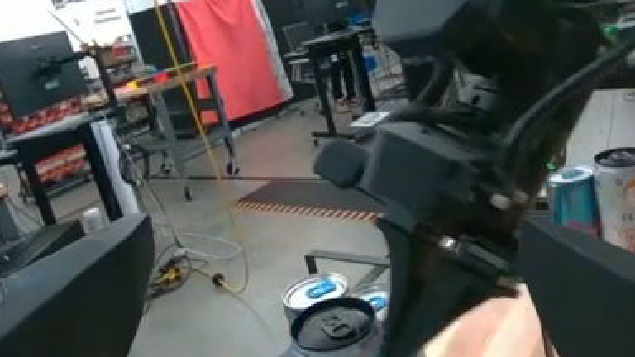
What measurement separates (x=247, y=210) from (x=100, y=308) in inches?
144.15

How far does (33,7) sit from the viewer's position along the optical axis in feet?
14.975

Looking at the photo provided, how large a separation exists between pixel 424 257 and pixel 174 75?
427.8 centimetres

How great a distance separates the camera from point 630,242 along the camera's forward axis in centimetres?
58.2

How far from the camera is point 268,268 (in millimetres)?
2820

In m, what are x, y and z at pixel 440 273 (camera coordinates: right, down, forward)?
(0.064, 0.049, 0.286)

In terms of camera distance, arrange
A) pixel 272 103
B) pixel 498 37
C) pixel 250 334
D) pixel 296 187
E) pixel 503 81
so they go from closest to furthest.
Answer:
pixel 498 37, pixel 503 81, pixel 250 334, pixel 296 187, pixel 272 103

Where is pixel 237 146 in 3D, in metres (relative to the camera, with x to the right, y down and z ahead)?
(-0.813, -0.328, 5.364)

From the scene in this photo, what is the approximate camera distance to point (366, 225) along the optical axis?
9.845ft

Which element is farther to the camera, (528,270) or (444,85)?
(444,85)

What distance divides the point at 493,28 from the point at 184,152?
16.077 feet

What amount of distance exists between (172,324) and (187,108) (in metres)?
2.710

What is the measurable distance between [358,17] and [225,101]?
1.664 metres

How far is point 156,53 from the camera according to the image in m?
4.855

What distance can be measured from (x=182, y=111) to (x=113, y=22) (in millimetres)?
1192

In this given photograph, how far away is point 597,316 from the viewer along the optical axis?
3.45 inches

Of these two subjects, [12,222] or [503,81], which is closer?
[503,81]

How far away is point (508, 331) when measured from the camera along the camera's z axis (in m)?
0.603

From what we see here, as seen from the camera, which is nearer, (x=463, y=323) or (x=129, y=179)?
(x=463, y=323)

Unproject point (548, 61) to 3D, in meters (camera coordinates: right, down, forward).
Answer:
(0.110, -0.056, 0.257)

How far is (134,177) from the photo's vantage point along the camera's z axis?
347.6 centimetres

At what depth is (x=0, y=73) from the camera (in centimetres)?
265.2

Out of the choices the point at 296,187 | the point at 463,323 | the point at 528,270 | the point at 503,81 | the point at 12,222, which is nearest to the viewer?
the point at 528,270
